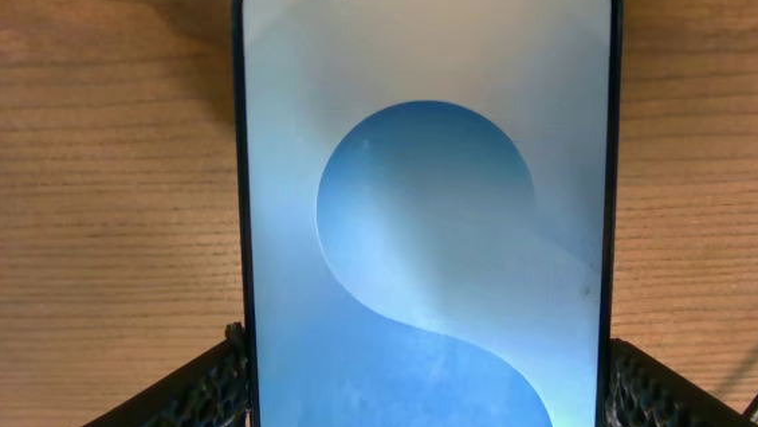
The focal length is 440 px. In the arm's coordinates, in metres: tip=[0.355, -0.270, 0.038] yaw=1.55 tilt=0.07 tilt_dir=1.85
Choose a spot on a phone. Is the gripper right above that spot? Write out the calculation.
Phone: at (428, 79)
Going straight down, the gripper lands at: (425, 367)
Offset right in the image ≈ 0.000 m
Offset up in the image ≈ 0.060 m
Image right, in the arm's axes = (cos(yaw), sin(yaw)) = (cos(1.55), sin(1.55)) = (0.021, 1.000)
Image up, in the arm's axes = (-sin(yaw), cos(yaw)) = (-1.000, 0.021)
Move = offset right × image right + offset up × image up = 0.000 × (0.021, 1.000) + 0.060 × (-1.000, 0.021) = (-0.060, 0.001) m
New position = tip + move = (0.355, -0.270) + (-0.060, 0.001) = (0.295, -0.269) m
Distance to move = √((-0.060)² + 0.001²) = 0.060 m
Lined up (within 0.02 m)? 0.060 ≥ 0.02, so no
